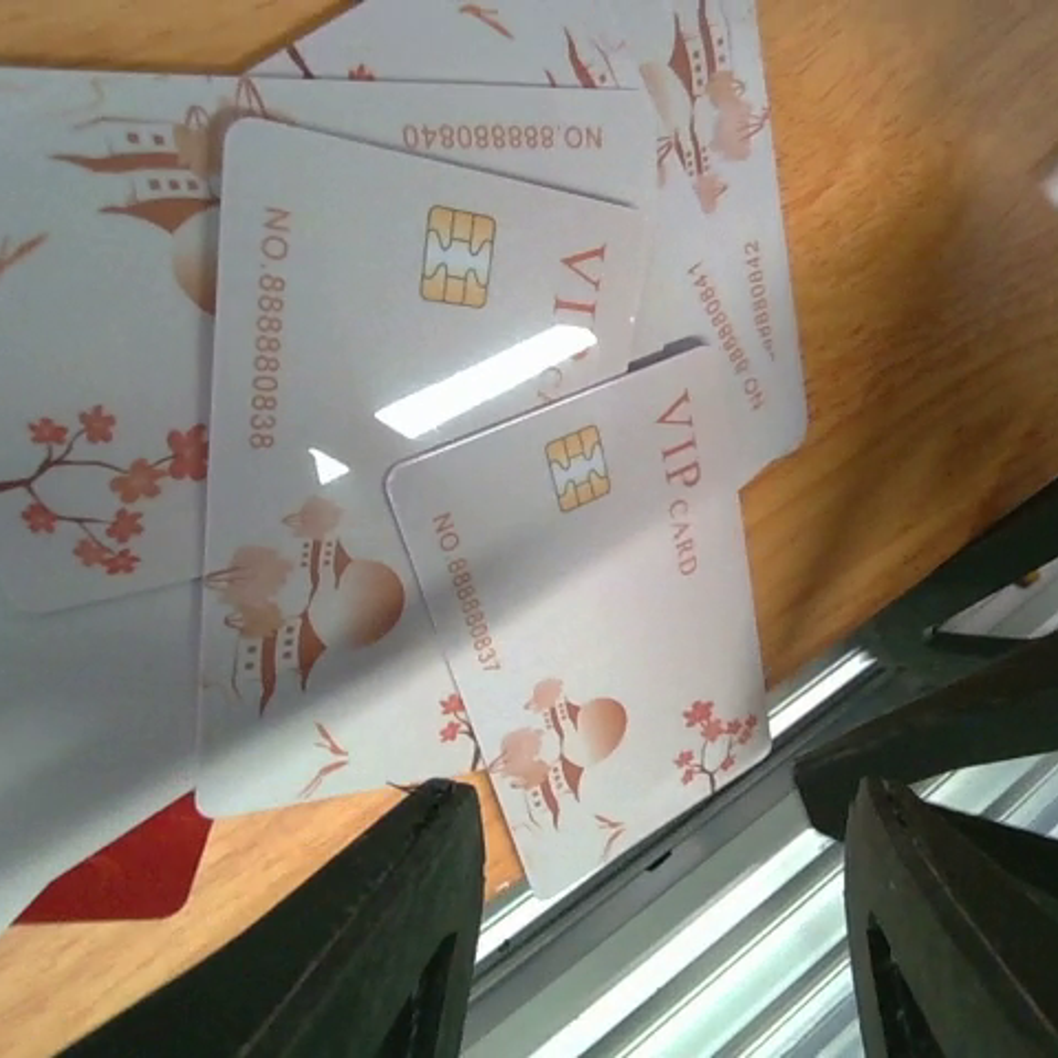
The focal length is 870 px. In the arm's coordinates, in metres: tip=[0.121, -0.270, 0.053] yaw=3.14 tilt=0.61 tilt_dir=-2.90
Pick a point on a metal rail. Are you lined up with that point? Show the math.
Metal rail: pixel (624, 959)
Going straight down, the gripper lands at: (499, 665)
Gap right in the image ~ 0.023 m
Gap up in the image ~ -0.072 m
Image right, in the arm's axes = (cos(yaw), sin(yaw)) = (cos(3.14), sin(3.14)) = (-1.000, 0.002)
Image up, in the arm's axes = (-sin(yaw), cos(yaw)) = (-0.002, -1.000)
Move = gap right * image right + gap up * image up = 0.023 * (-1.000, 0.002) + (-0.072) * (-0.002, -1.000) = (-0.023, 0.072) m
New position = tip + move = (0.121, -0.270) + (-0.023, 0.072) = (0.098, -0.198) m
Distance to move = sqrt((-0.023)**2 + 0.072**2) = 0.076 m
Lined up (within 0.02 m)? 0.076 >= 0.02, so no
